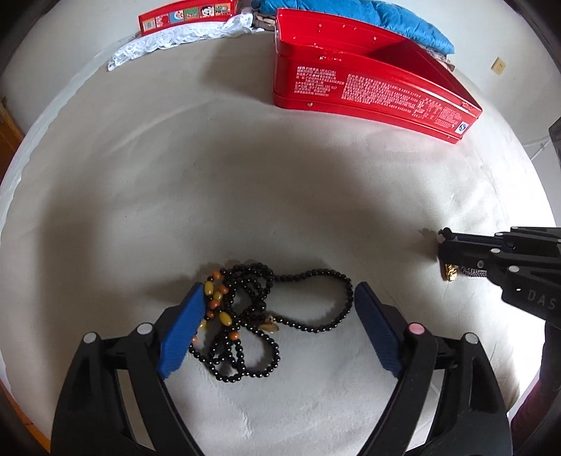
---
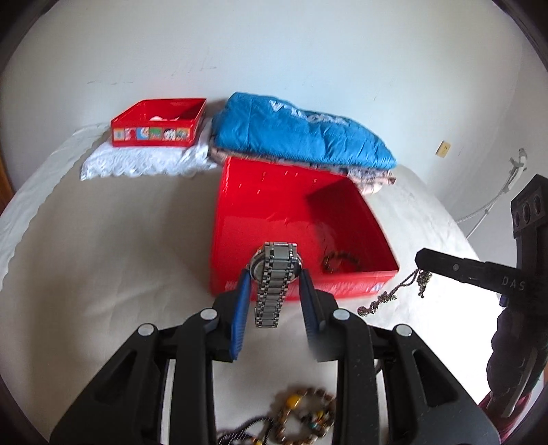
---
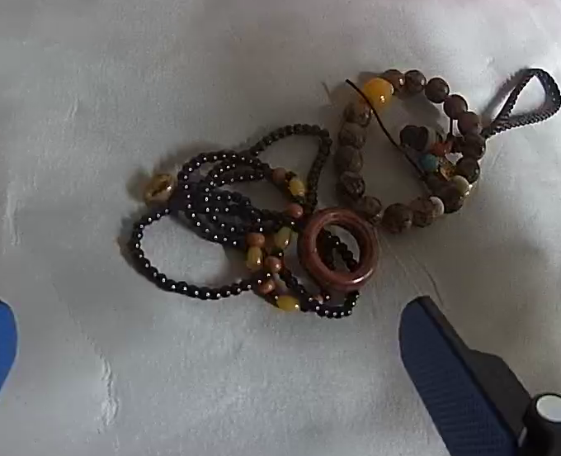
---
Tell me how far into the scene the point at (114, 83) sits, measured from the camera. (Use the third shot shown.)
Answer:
approx. 0.180m
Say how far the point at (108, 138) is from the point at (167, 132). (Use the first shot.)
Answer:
approx. 0.081m
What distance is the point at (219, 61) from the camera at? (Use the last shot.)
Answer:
approx. 0.199m
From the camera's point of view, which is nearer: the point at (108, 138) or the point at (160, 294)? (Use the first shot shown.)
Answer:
the point at (160, 294)
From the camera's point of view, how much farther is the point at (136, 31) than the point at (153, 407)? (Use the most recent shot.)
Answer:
approx. 0.050m
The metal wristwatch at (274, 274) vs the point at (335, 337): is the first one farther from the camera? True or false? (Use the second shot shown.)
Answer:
true
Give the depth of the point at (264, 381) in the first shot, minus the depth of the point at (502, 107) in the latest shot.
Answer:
-0.146m
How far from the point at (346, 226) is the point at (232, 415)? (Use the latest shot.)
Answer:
approx. 0.075m
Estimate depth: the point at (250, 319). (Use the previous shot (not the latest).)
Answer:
approx. 0.232m
